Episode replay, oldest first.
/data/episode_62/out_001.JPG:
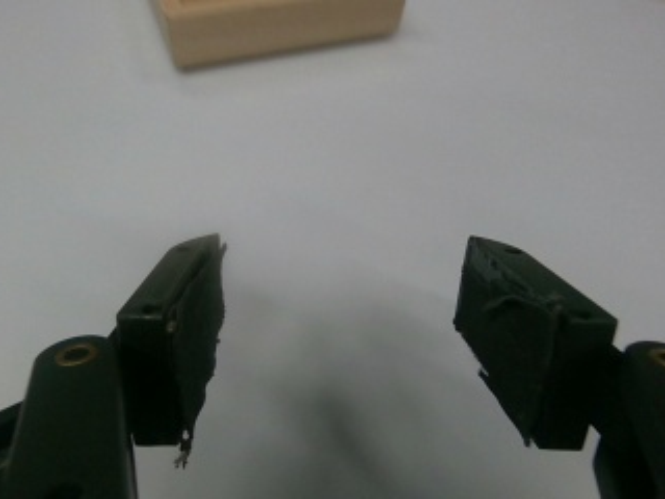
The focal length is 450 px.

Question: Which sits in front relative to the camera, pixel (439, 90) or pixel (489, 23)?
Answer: Pixel (439, 90).

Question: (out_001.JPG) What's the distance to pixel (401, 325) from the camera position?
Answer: 15.1 cm.

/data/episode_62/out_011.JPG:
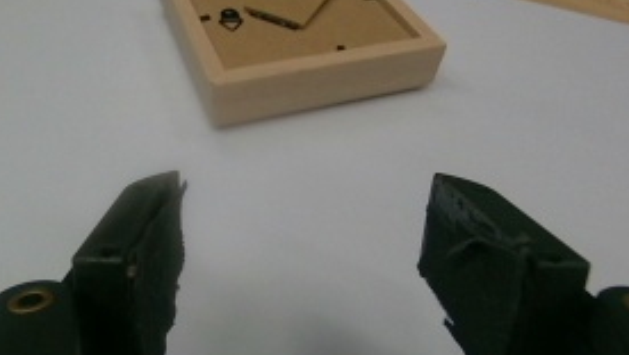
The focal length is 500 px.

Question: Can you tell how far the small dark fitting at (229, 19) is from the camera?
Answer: 25.5 cm.

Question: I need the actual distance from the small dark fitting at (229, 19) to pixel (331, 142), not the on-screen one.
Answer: 8.4 cm.

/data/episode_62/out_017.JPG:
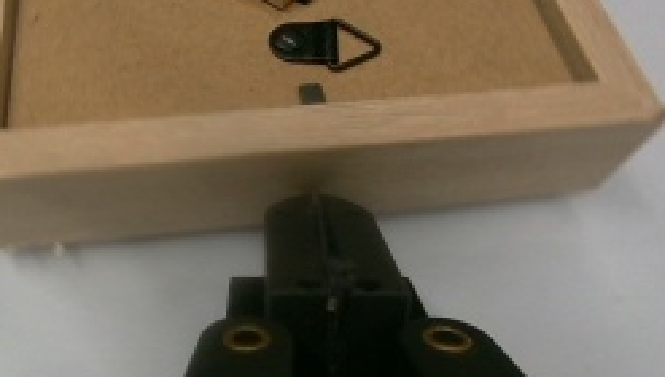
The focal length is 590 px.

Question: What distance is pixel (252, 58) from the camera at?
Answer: 9.7 cm.

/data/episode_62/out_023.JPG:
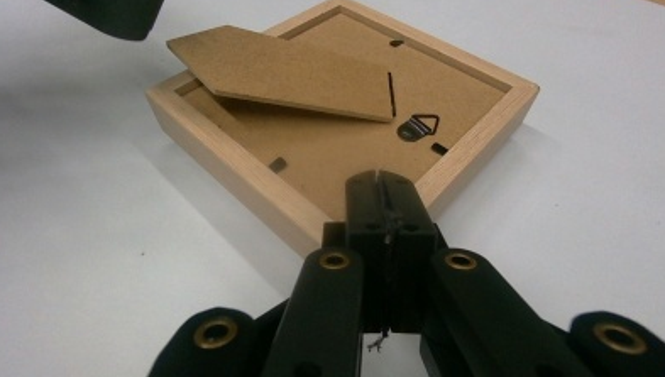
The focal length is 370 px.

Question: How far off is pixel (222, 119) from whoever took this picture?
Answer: 14.9 cm.

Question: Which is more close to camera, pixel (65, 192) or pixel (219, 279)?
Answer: Pixel (219, 279).

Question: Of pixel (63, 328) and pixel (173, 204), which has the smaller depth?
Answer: Pixel (63, 328).

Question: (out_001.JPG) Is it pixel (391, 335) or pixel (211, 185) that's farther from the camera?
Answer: Pixel (211, 185).

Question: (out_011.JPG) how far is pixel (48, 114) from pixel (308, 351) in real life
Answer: 16.7 cm.

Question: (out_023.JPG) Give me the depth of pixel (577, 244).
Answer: 14.3 cm.

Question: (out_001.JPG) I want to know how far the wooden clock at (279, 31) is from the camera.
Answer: 21.7 cm.

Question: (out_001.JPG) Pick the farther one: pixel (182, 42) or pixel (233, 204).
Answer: Pixel (182, 42).

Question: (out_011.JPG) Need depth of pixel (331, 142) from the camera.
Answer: 24.1 cm.

